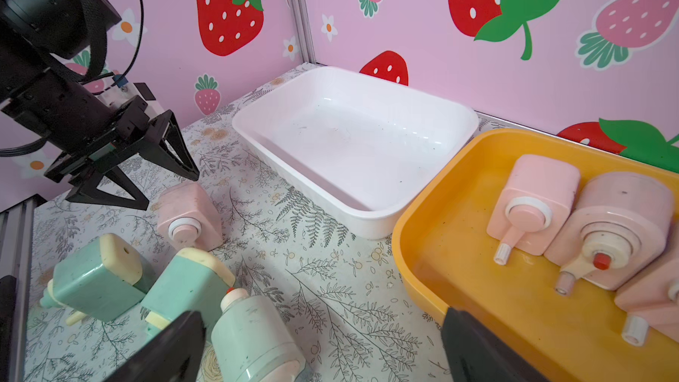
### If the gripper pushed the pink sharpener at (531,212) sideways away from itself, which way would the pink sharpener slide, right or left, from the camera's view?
right

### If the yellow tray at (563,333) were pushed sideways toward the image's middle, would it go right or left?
left

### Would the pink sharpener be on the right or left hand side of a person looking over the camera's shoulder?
right

